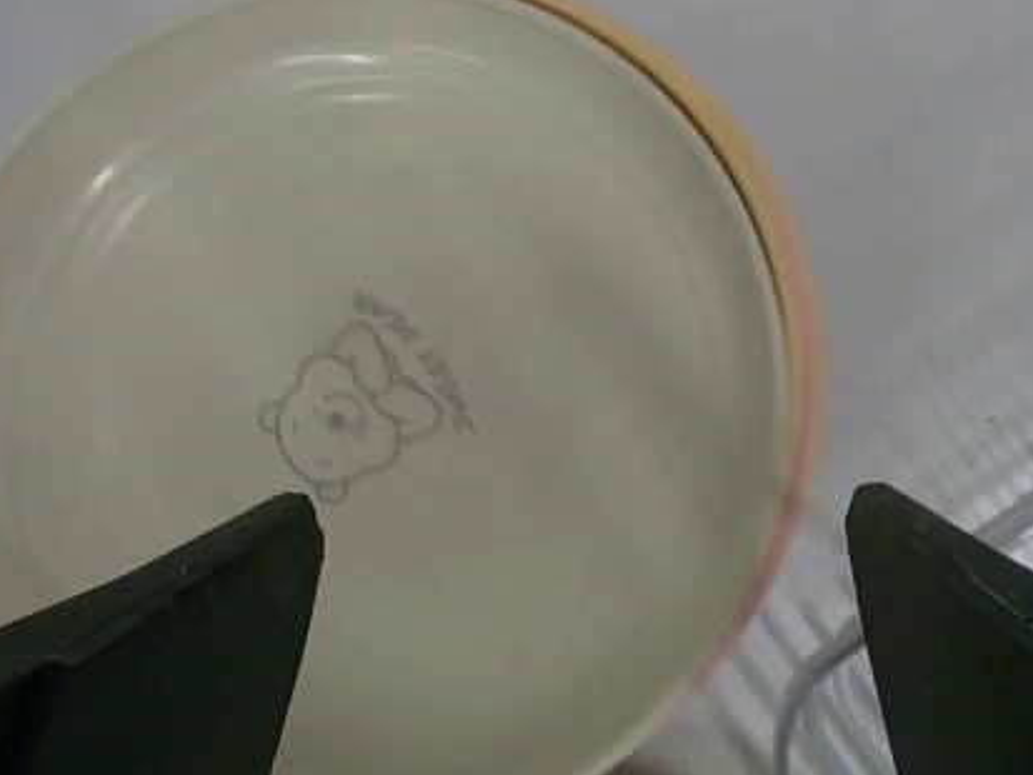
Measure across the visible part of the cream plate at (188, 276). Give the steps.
True size ≈ 20.5 cm
Edge pixels: (21, 143), (724, 648)
Size in the image = √((724 − 21)² + (648 − 143)²) = 866 px
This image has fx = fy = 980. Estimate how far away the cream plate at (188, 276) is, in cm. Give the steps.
Depth = focal length × true size ÷ size in the image = 980 × 20.5 ÷ 866 = 23.2 cm
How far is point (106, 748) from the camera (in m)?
0.087
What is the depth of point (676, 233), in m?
0.238
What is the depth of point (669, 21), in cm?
26.7
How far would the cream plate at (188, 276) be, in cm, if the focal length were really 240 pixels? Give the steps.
Depth = focal length × true size ÷ size in the image = 240 × 20.5 ÷ 866 = 5.7 cm
